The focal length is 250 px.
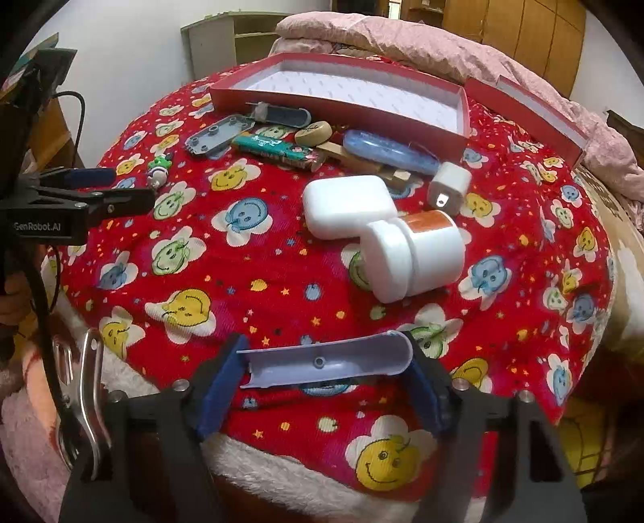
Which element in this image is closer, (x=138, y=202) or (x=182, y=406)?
(x=182, y=406)

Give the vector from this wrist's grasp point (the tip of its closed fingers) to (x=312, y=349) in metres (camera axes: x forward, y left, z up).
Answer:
(-0.024, 0.006, 0.001)

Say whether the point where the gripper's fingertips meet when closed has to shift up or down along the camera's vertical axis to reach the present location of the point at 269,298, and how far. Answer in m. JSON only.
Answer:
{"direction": "up", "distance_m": 0.021}

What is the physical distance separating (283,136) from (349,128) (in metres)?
0.061

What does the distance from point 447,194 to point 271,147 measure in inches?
5.41

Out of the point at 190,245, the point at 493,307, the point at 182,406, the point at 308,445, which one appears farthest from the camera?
the point at 190,245

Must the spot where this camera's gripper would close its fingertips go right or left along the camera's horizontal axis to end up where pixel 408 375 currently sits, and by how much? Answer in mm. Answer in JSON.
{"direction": "right", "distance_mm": 34}

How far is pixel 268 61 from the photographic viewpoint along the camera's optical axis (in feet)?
0.886

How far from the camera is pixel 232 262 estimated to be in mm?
142

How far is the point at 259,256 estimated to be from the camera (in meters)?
0.145

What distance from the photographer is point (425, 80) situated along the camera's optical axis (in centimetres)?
24.7

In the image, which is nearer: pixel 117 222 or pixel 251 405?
pixel 251 405

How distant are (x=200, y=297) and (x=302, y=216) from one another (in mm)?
81

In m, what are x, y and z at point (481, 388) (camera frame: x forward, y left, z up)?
(0.103, -0.087, -0.064)

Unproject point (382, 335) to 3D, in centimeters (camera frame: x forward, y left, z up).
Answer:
(10.0, -2.5, -2.8)

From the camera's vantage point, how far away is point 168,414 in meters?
0.056

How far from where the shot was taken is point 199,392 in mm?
69

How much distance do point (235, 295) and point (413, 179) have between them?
156 mm

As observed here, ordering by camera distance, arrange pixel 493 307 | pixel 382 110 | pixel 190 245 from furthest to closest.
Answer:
pixel 382 110
pixel 190 245
pixel 493 307

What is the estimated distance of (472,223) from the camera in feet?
0.519

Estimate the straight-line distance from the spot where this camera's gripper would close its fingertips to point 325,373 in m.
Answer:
0.025

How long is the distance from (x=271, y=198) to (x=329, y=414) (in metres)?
0.139

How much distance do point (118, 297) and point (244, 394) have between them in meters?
0.101

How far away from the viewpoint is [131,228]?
0.505ft

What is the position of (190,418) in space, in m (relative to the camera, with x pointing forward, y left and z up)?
(0.060, 0.041, -0.047)

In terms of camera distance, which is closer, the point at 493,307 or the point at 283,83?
the point at 493,307

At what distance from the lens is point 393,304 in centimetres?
12.9
